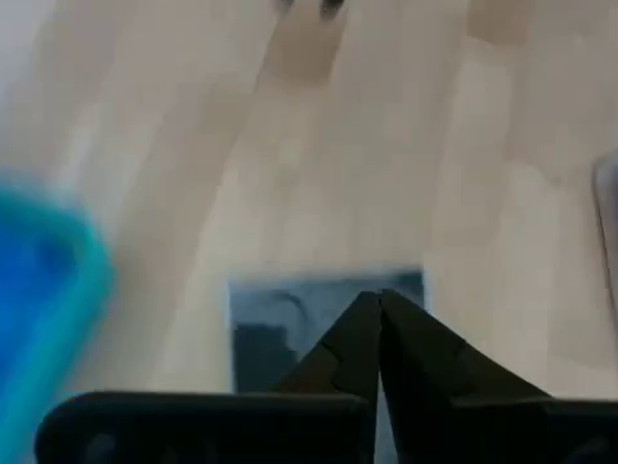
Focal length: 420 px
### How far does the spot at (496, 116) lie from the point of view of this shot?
318mm

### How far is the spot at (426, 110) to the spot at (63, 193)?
254mm

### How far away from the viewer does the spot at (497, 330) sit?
271mm

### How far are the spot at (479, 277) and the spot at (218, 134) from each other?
202mm

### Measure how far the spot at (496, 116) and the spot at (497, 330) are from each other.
163mm

